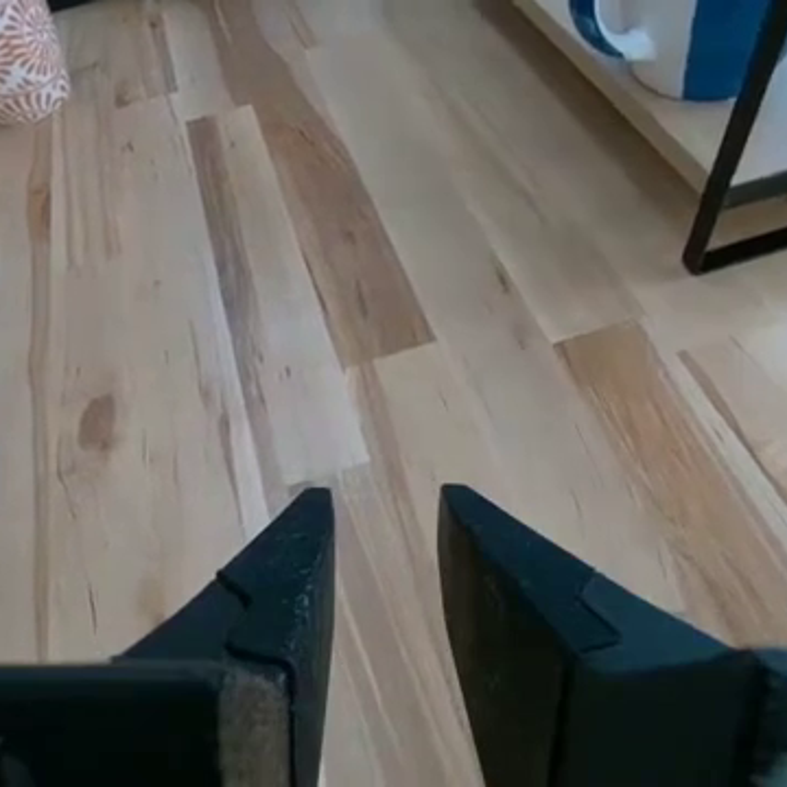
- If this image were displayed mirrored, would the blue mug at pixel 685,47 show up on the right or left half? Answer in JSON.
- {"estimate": "left"}
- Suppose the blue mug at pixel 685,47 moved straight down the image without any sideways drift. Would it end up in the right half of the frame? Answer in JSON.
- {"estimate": "yes"}
